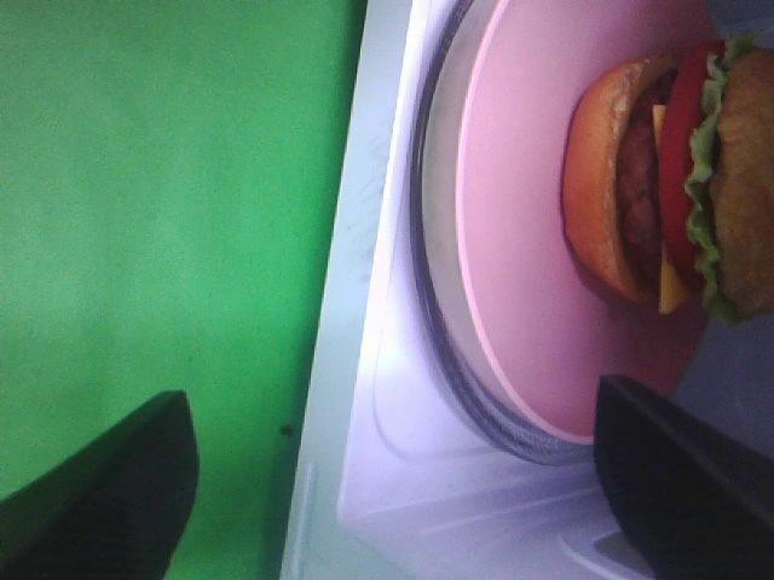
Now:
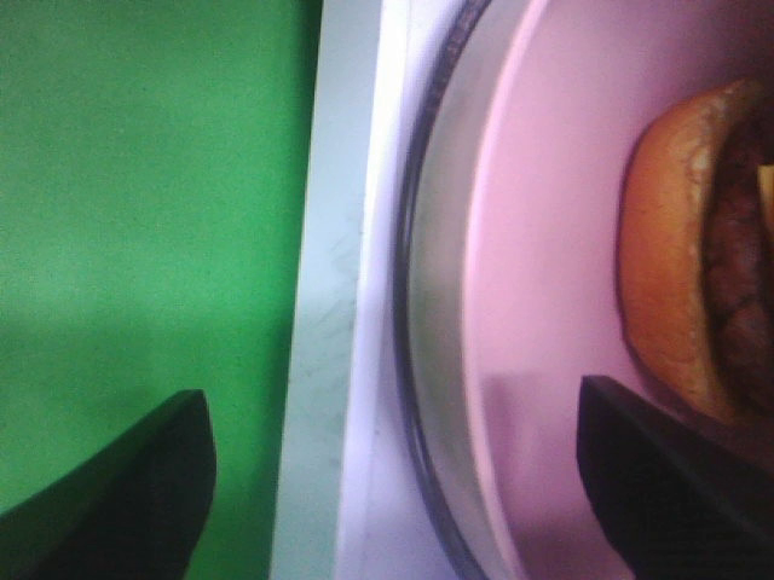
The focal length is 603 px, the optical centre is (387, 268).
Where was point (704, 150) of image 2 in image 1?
[624, 97]
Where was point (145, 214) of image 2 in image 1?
[242, 111]
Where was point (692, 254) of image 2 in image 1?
[610, 166]
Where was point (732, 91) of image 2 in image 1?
[649, 60]
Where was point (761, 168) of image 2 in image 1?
[654, 106]
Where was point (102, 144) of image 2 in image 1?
[219, 59]
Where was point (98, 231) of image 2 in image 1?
[214, 118]
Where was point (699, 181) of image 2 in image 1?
[618, 118]
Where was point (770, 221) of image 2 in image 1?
[657, 141]
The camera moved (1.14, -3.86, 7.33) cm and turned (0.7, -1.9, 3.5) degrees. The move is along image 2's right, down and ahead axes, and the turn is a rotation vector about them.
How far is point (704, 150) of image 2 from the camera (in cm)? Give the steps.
Match in image 1: (624, 97)
Lens distortion: small
With the camera's turn undone = (624, 97) rotated by (-0.7, 1.9, -3.5) degrees = (636, 88)
Parallax in x = 636 − 704 = -68 px
Pixels from centre = 636 − 387 = 249 px
Depth = (focal length × move right − pixels from centre × move ahead) ÷ parallax = (603 × 1.14 − 249 × 7.33) ÷ (-68) = (687.42 − 1825.17) ÷ (-68) = -1137.75 ÷ (-68) = 16.7 cm
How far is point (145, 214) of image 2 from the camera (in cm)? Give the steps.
Match in image 1: (242, 111)
Lens distortion: small
With the camera's turn undone = (242, 111) rotated by (-0.7, 1.9, -3.5) degrees = (254, 128)
Parallax in x = 254 − 145 = 109 px
Pixels from centre = 254 − 387 = -133 px
Depth = (focal length × move right − pixels from centre × move ahead) ÷ parallax = (603 × 1.14 − (-133) × 7.33) ÷ 109 = (687.42 − (-974.89)) ÷ 109 = 1662.31 ÷ 109 = 15.3 cm
